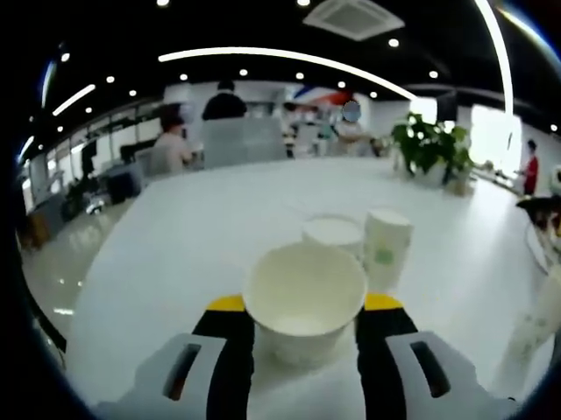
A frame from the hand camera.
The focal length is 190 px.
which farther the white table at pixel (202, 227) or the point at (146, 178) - The point at (146, 178).
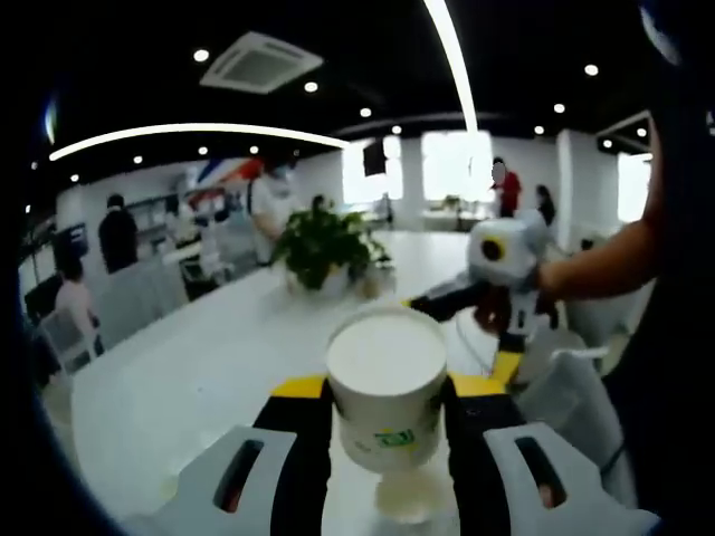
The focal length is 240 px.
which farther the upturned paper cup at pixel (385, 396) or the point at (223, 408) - The point at (223, 408).
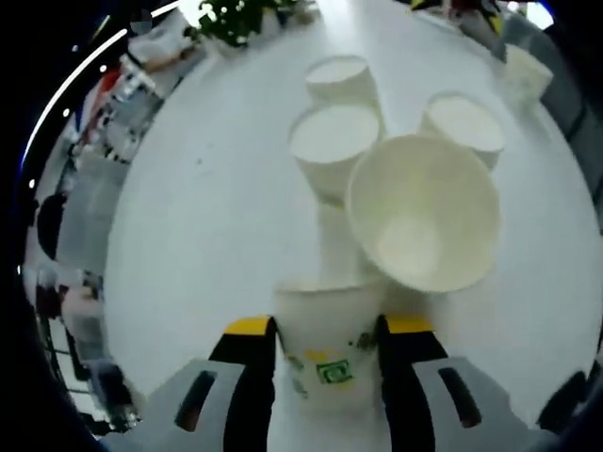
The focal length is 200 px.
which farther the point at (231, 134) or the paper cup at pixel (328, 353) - The point at (231, 134).
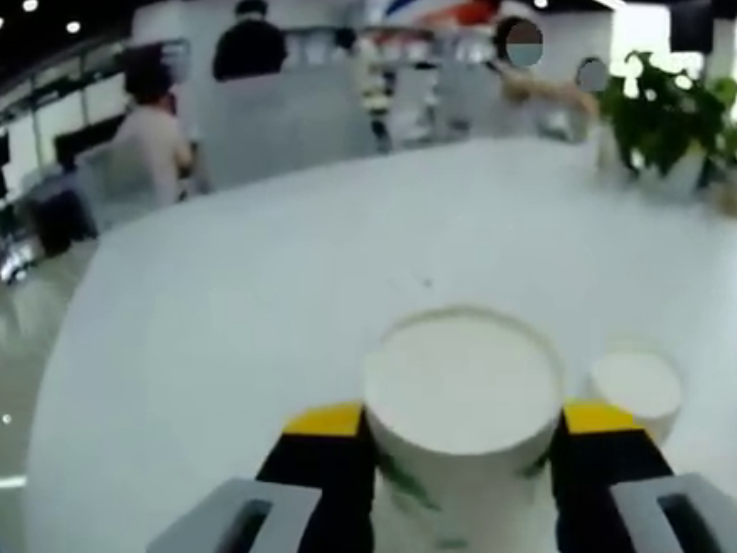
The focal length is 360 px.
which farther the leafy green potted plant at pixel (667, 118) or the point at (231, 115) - The point at (231, 115).
